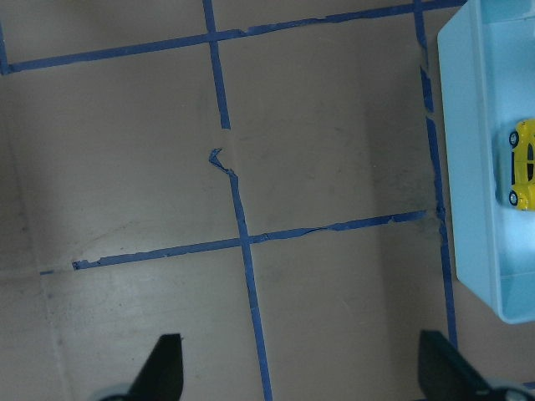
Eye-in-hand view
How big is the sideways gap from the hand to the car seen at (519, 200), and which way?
273 millimeters to the right
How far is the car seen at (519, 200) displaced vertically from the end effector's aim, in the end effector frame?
33 millimeters up
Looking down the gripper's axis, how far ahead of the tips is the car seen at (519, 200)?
~284 millimeters
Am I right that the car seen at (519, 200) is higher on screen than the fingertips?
yes
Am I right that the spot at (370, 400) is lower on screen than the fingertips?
yes
